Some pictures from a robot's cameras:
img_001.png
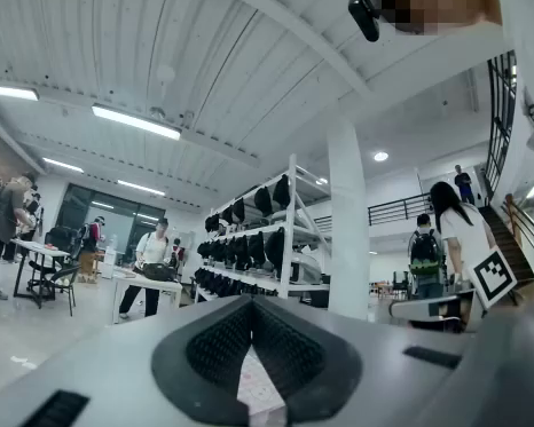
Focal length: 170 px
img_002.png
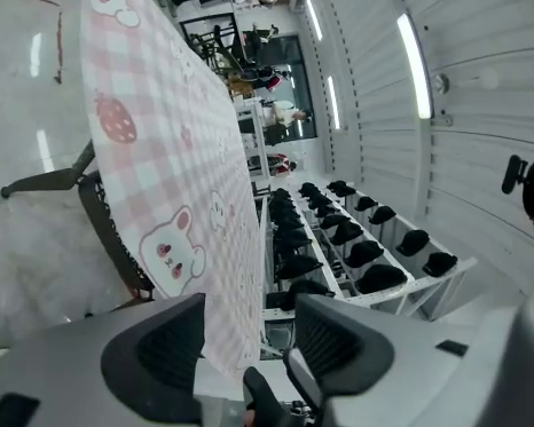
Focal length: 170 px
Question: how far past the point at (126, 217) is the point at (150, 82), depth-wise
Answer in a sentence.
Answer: The point at (150, 82) is more remote from the camera than the point at (126, 217) by 0.1 ft.

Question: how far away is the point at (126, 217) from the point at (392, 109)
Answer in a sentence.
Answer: Going straight from the point at (392, 109) to the point at (126, 217) covers 11.6 ft.

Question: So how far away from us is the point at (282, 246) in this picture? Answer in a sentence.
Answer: From the viewpoint of this photo, the point at (282, 246) is 4.1 ft away.

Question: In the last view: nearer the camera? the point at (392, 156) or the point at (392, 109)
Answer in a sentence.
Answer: Weighing the point at (392, 156) against the point at (392, 109) for camera distance, the nearer is the point at (392, 109).

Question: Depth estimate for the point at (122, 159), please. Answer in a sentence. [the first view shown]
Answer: The camera sees the point at (122, 159) at a depth of 9.9 ft.

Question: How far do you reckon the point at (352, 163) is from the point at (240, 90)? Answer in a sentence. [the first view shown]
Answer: The segment joining the point at (352, 163) and the point at (240, 90) has a length of 4.8 ft.

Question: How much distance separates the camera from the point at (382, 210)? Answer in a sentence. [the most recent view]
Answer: From where the picture was taken, the point at (382, 210) is about 4.6 ft away.

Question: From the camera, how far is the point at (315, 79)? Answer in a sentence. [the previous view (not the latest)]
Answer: The point at (315, 79) lies at roughly 5.1 ft from the camera.

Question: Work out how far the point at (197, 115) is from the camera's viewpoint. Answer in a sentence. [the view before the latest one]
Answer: From the lens, the point at (197, 115) is about 6.7 ft away.

